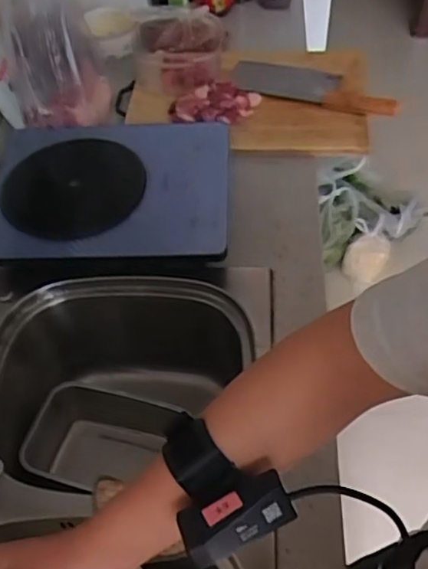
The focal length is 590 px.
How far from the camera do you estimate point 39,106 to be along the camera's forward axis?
0.94 metres

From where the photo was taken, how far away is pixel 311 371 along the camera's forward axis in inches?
14.23

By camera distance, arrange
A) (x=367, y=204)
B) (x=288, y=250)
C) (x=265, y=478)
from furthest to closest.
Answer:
(x=367, y=204)
(x=288, y=250)
(x=265, y=478)

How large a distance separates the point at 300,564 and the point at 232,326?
0.32m

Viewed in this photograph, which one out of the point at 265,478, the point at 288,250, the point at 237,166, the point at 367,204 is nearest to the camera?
the point at 265,478

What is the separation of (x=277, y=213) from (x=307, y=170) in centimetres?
14.1

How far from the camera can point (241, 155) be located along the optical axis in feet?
3.01

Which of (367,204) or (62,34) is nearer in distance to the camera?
(62,34)

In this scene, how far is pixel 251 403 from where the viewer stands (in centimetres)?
36.5

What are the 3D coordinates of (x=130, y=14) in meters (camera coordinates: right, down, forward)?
(-0.152, -0.483, 1.110)

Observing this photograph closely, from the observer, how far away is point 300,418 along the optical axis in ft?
1.20

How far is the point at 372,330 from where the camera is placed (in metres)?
0.34

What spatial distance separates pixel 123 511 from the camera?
0.37 meters

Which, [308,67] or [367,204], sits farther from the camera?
[367,204]

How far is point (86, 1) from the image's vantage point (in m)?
1.14

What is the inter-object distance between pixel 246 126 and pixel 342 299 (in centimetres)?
91.8

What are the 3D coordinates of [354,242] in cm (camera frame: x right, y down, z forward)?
(38.5, -11.2, 163.9)

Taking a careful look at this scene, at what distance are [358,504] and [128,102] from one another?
0.89 metres

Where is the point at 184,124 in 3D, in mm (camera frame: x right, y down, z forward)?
(-46, -244, 934)

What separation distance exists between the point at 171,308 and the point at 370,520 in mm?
681

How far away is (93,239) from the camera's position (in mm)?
781

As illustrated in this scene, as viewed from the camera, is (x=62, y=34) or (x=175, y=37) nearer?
(x=62, y=34)

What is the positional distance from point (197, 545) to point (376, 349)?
0.511ft
